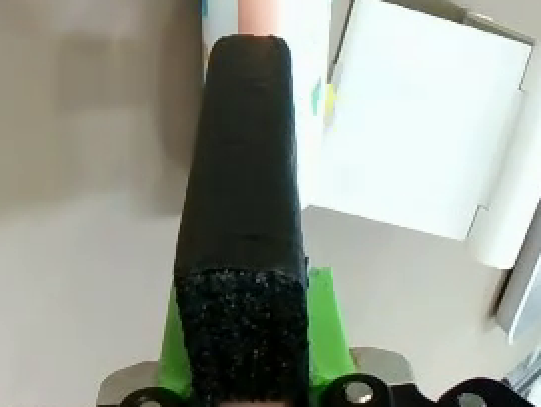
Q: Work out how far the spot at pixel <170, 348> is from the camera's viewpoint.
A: The spot at pixel <170, 348> sits 0.124 meters from the camera.
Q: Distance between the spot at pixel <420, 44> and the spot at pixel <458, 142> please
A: The straight-line distance between the spot at pixel <420, 44> and the spot at pixel <458, 142> is 0.049 meters.
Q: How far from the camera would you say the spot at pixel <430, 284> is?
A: The depth of the spot at pixel <430, 284> is 0.549 meters.
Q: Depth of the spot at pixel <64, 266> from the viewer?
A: The z-distance from the camera to the spot at pixel <64, 266> is 0.247 meters.
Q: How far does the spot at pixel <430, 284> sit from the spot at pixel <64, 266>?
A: A straight line from the spot at pixel <64, 266> to the spot at pixel <430, 284> would be 0.363 meters long.
